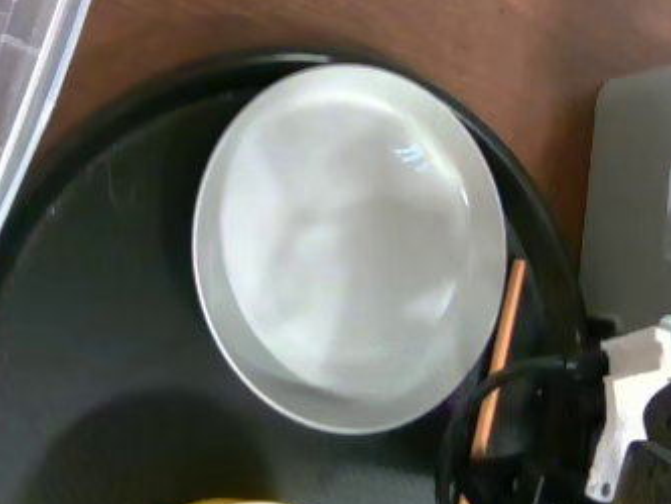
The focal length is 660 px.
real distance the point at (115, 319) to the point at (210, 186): 0.076 meters
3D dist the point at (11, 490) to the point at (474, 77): 0.339 meters
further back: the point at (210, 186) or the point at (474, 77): the point at (474, 77)
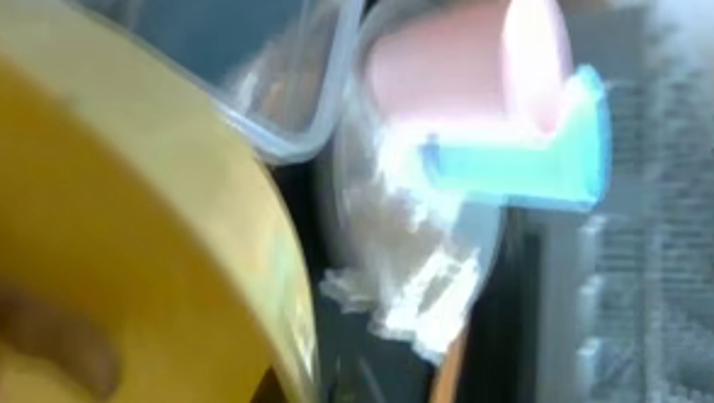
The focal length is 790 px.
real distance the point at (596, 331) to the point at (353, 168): 0.219 meters
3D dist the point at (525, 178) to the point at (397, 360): 0.120 meters
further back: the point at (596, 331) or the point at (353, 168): the point at (596, 331)
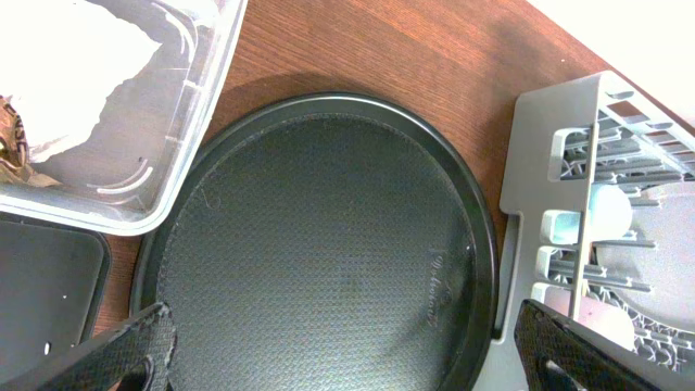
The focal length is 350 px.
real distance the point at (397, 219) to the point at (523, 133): 0.210 meters
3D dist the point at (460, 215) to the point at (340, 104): 0.190 meters
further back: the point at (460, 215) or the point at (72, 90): the point at (460, 215)
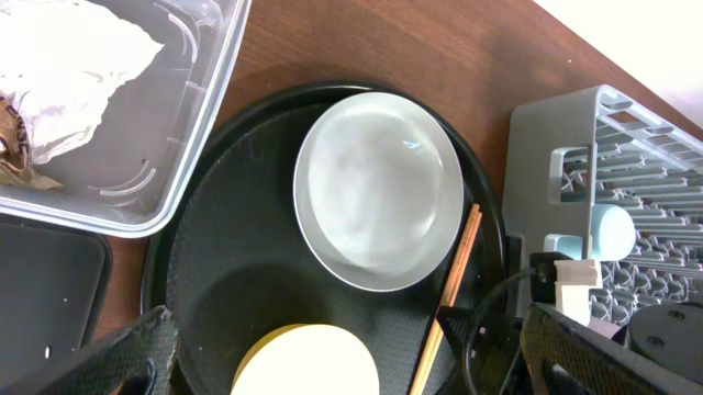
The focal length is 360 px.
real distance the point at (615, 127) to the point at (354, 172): 0.368 meters
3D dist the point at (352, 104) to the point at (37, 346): 0.294 meters
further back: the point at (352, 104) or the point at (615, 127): the point at (615, 127)
